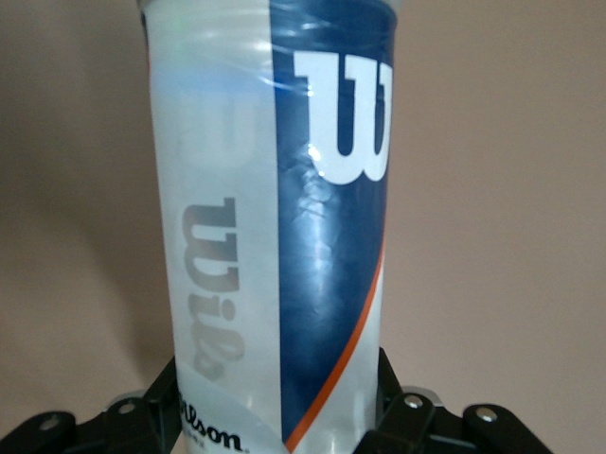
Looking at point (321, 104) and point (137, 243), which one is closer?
point (321, 104)

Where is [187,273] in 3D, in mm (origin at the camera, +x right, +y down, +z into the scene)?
(-33, 13, 104)

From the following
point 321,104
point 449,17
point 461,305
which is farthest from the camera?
point 461,305

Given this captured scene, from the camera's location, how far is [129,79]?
202 mm

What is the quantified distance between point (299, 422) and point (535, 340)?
0.294 meters

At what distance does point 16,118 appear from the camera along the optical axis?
18.8cm

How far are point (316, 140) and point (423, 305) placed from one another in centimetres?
21.7

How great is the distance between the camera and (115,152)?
0.204m

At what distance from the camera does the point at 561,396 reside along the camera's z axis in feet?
1.094

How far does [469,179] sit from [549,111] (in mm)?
94

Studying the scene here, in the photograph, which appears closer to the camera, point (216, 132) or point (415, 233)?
point (216, 132)

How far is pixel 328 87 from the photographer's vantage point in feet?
0.299

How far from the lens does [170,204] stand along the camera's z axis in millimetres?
104

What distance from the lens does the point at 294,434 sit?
0.349 ft

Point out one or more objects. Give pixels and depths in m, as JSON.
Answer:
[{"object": "can", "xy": [275, 218], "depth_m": 0.095}]

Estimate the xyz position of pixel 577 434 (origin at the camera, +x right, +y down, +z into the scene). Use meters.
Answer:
(0.258, 0.196, 0.346)

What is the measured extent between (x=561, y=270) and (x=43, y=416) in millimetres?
366

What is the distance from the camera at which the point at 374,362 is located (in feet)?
0.391
